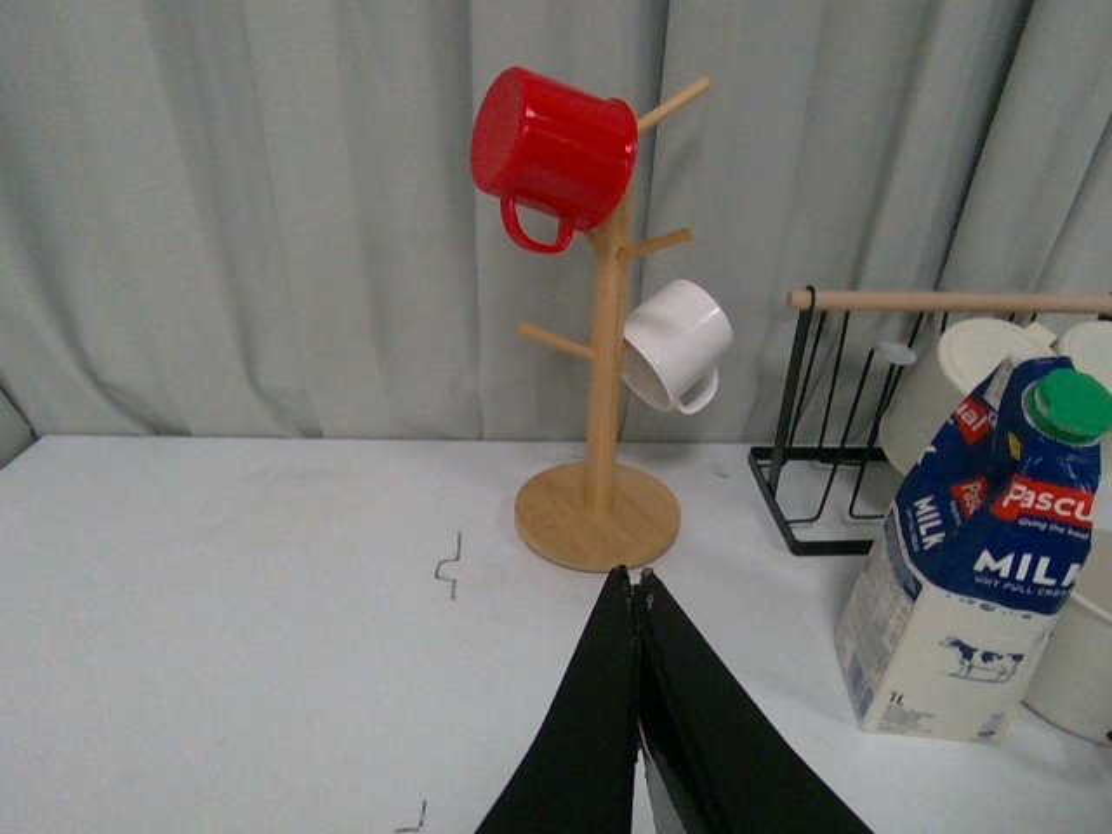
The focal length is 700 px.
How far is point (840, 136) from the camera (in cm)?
47.9
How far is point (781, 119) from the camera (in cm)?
45.7
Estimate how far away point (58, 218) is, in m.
0.50
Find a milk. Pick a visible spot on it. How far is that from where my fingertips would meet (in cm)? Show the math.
Where the fingertips would meet: at (616, 573), depth ≈ 10.2 cm
Milk: at (970, 556), depth ≈ 30.0 cm
Forward = object depth − fingertip depth = 30.0 − 10.2 = 19.8 cm
Right of the fingertips ≈ 17.2 cm
Down from the fingertips ≈ 3.5 cm
Straight-line distance = √(forward² + right² + down²) = √(19.8² + 17.2² + 3.5²) = 26.5 cm
